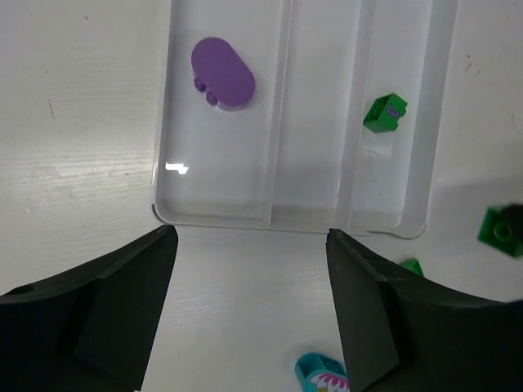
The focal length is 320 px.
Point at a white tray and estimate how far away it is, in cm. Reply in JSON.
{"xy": [292, 162], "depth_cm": 32.7}
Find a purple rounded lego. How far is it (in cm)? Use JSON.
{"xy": [222, 73], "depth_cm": 27.4}
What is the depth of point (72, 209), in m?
0.296
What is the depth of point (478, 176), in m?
0.372
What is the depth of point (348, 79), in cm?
32.7
